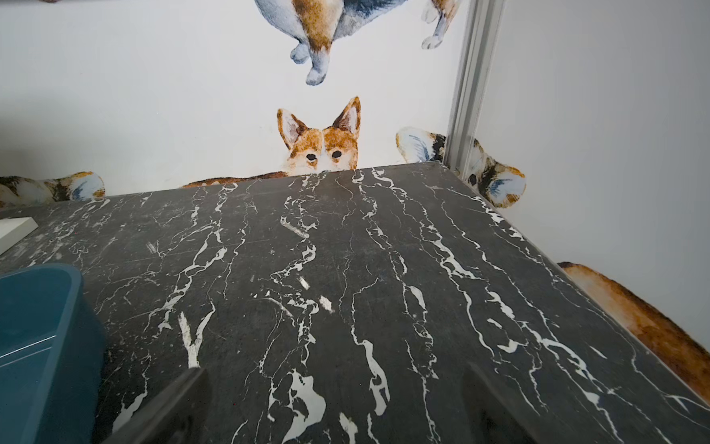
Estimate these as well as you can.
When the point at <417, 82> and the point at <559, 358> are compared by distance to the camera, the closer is the point at <559, 358>.
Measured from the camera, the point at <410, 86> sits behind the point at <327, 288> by 20.6 cm.
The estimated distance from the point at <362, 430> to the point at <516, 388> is 11.3 cm.
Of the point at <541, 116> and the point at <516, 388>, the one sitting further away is the point at <541, 116>.
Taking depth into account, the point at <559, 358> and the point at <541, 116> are 28.4 cm apart.
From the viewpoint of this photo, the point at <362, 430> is 17.5 cm away.
